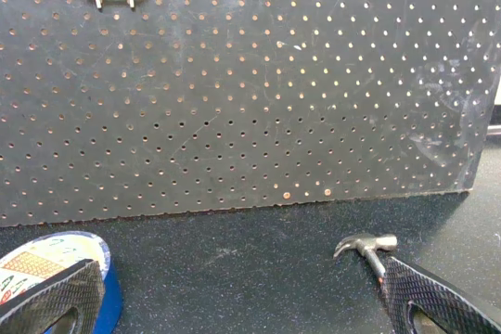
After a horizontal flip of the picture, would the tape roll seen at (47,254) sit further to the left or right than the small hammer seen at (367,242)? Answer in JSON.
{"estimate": "right"}
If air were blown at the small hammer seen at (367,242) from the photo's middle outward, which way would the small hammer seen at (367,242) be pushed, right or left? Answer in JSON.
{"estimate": "right"}
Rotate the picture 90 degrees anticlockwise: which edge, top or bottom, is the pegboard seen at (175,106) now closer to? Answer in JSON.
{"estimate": "bottom"}
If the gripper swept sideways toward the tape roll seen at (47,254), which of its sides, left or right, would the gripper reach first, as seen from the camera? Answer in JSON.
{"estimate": "right"}
